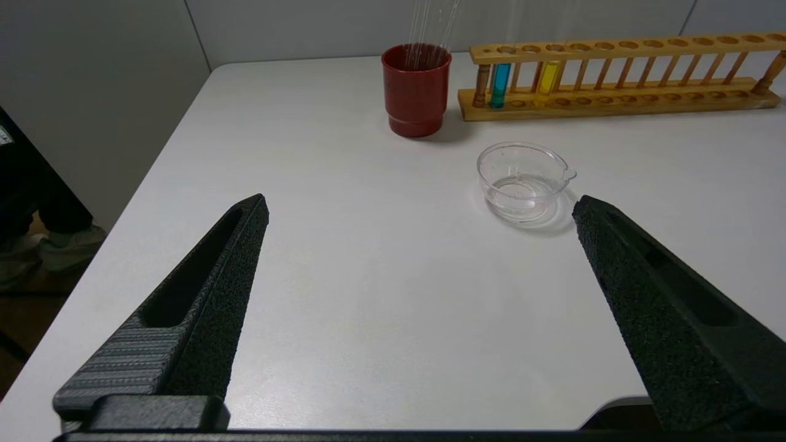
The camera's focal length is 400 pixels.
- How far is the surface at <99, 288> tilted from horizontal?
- 0 deg
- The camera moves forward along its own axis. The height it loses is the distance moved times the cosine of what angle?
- 43 deg
